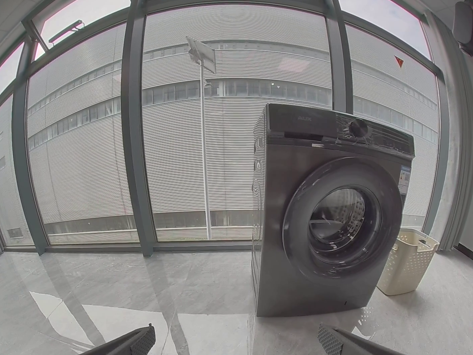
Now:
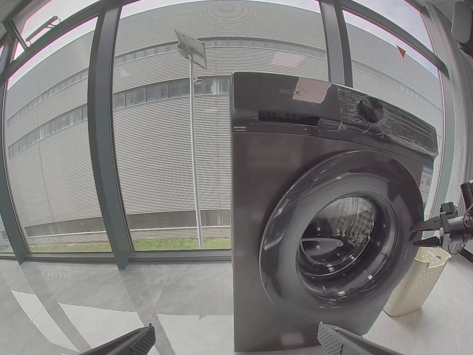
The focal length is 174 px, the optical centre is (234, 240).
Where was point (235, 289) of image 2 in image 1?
[263, 256]
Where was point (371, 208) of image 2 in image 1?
[361, 198]
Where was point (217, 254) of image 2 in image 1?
[235, 244]
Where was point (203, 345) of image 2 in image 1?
[229, 314]
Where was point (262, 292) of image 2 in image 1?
[282, 259]
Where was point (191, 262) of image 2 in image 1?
[210, 251]
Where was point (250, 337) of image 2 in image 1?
[271, 302]
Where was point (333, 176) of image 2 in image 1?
[331, 174]
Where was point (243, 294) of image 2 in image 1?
[268, 261]
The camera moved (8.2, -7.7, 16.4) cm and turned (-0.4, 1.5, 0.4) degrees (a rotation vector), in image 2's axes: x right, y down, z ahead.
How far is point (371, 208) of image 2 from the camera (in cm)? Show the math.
In image 1: (361, 198)
Lens distortion: too large to triangulate
Depth ≈ 38.5 cm
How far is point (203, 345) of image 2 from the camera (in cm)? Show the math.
In image 1: (229, 314)
Lens distortion: too large to triangulate
Depth ≈ 63.8 cm
